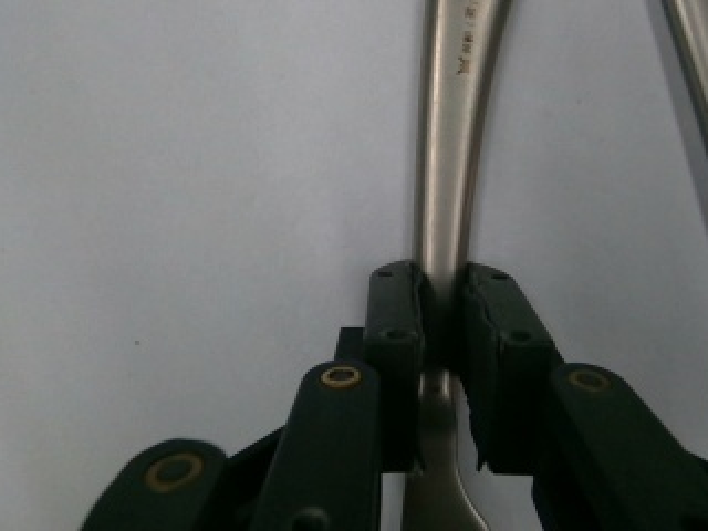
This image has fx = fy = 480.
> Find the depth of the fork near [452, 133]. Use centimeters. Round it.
8
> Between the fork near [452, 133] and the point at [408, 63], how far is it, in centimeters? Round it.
2
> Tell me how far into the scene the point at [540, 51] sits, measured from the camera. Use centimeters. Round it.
8
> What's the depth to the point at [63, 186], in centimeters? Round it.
10
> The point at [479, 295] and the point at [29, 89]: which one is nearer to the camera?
point at [479, 295]
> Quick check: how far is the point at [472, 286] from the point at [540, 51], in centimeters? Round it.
4
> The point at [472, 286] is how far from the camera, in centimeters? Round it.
8
